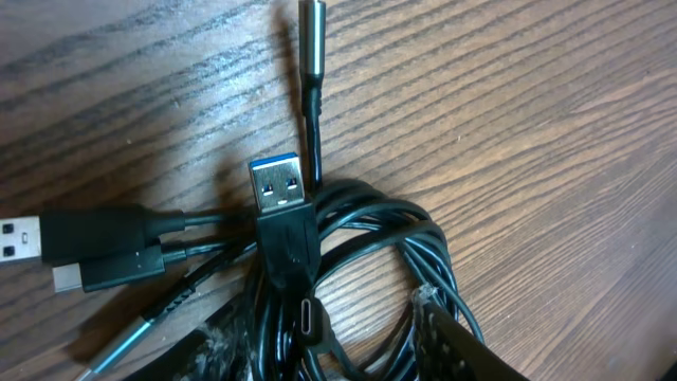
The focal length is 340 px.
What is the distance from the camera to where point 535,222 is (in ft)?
0.713

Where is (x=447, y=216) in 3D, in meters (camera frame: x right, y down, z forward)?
(0.056, 0.013, 0.178)

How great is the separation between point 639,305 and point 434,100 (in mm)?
333

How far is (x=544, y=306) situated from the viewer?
0.244 m

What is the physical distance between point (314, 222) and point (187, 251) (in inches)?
1.87

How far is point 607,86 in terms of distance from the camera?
22.4 centimetres

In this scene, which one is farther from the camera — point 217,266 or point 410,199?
point 410,199

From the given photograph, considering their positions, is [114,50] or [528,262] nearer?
[114,50]

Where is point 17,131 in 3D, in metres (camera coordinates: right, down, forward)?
(-0.088, -0.016, 0.093)

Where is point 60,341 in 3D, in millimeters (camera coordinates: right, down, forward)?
(-89, 48, 108)

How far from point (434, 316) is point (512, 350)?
20.3 cm

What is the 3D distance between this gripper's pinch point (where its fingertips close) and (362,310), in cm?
7.4

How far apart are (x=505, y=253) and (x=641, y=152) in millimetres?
162

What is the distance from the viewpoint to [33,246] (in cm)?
9.7

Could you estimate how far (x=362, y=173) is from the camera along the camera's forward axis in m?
0.148

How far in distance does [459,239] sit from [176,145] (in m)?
0.146

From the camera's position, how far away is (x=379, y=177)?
153mm

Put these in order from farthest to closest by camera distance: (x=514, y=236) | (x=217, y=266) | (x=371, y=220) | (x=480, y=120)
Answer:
(x=514, y=236)
(x=480, y=120)
(x=371, y=220)
(x=217, y=266)

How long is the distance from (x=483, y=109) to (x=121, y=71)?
0.157 m

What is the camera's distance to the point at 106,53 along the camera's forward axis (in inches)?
3.88

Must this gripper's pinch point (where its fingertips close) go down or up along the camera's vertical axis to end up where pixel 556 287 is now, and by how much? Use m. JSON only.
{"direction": "down", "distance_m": 0.036}

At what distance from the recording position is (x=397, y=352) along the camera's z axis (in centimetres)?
17.6

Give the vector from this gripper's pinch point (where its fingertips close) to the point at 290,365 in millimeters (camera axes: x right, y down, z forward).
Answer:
(-17, 30, 29)

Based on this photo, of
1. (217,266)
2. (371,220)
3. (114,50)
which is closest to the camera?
(114,50)

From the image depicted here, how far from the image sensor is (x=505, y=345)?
0.756 feet

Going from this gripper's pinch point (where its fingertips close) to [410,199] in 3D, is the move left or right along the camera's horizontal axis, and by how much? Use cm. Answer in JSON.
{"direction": "right", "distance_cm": 3.5}

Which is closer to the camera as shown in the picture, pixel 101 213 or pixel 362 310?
pixel 101 213
